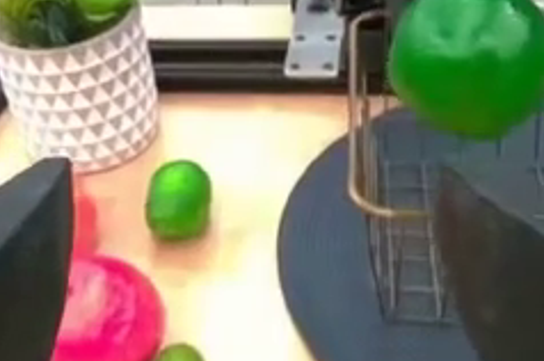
<question>which way should the lime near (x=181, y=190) move sideways to be horizontally centered in the image? one word please.</question>
<answer>right</answer>
<question>Looking at this image, is the lime narrow enough for a gripper whose fingers open to 30 mm? Reply YES or NO.</question>
<answer>NO</answer>
